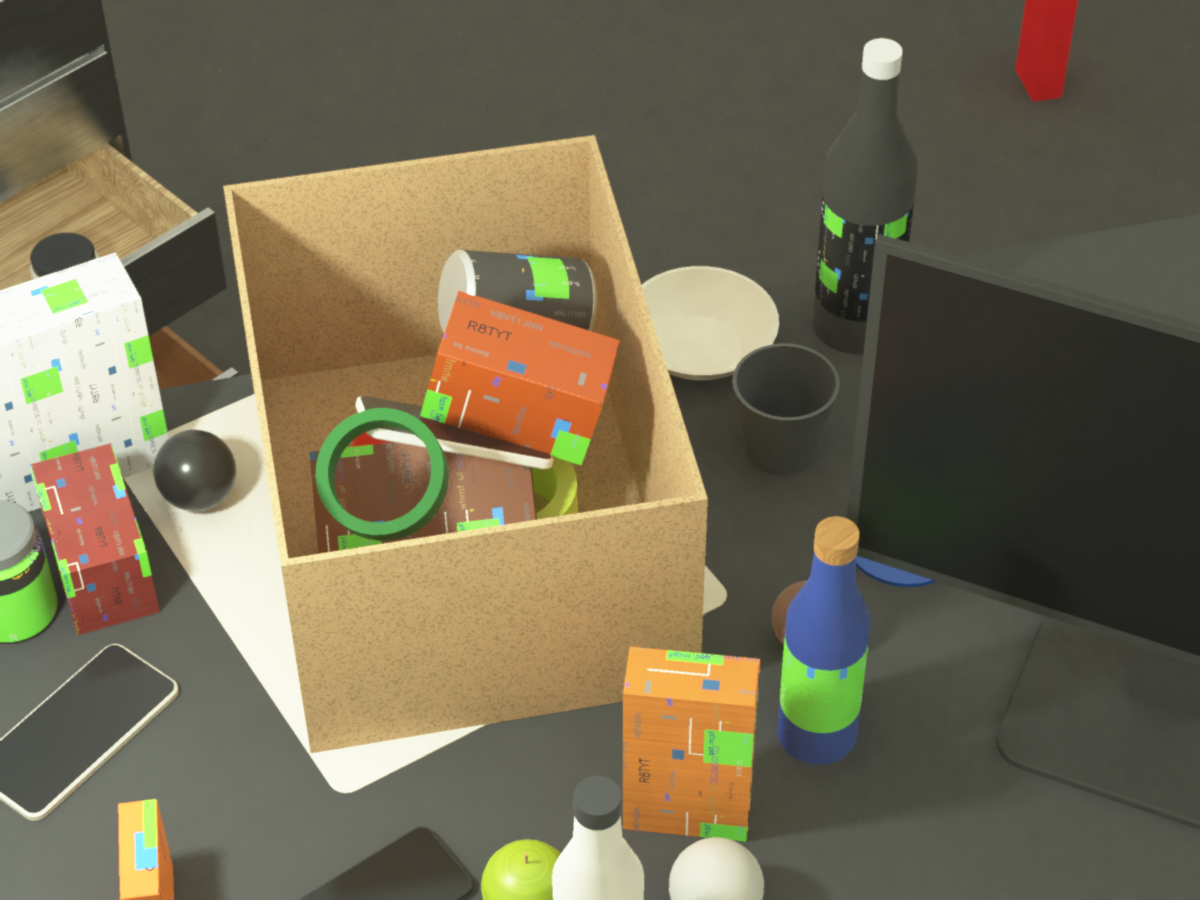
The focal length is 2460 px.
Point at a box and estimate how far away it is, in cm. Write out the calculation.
Position in the image: (520, 377)
Endpoints: (438, 353), (603, 403)
Span in the image = √((603 − 438)² + (403 − 353)²) = 172 px
True span ≈ 12.7 cm
Distance = focal length × true span / span in the image = 2460 × 12.7 / 172 = 181.6 cm
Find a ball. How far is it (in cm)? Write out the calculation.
Position in the image: (194, 470)
Endpoints: (153, 470), (235, 470)
Span in the image = 235 − 153 = 82 px
True span ≈ 6.5 cm
Distance = focal length × true span / span in the image = 2460 × 6.5 / 82 = 195.0 cm
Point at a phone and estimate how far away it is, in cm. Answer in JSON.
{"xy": [79, 729], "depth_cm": 185.4}
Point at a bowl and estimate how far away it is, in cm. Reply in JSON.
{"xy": [708, 320], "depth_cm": 215.3}
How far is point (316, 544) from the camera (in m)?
1.98
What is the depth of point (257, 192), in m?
1.95
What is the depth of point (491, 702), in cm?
184.5
